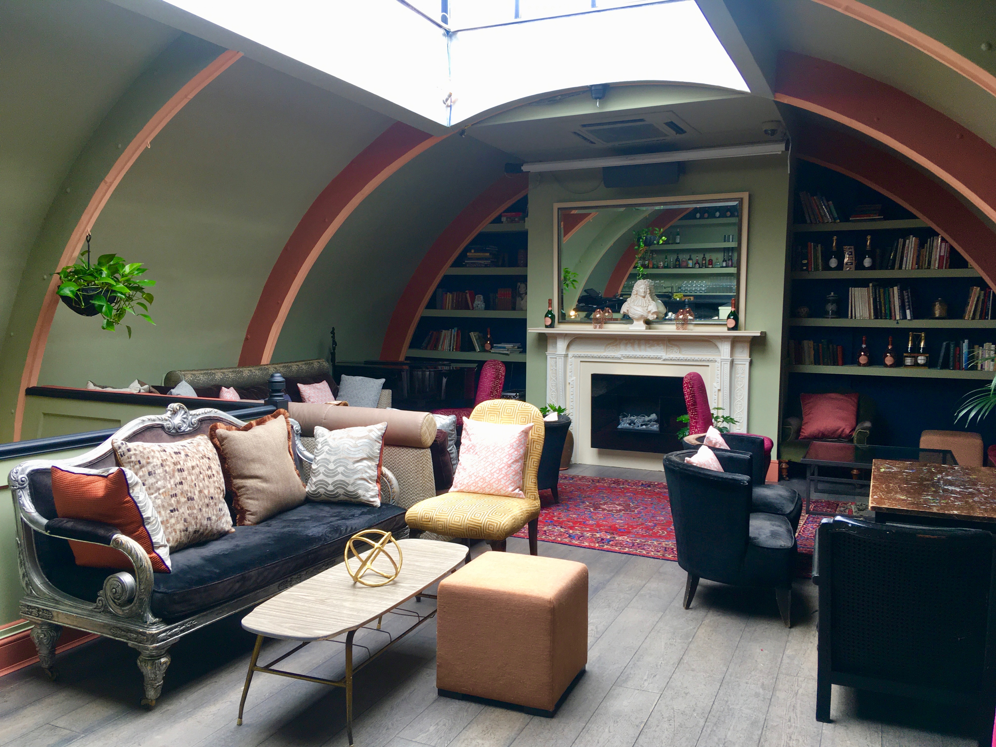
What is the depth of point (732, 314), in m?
7.386
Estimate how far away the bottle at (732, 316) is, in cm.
743.9
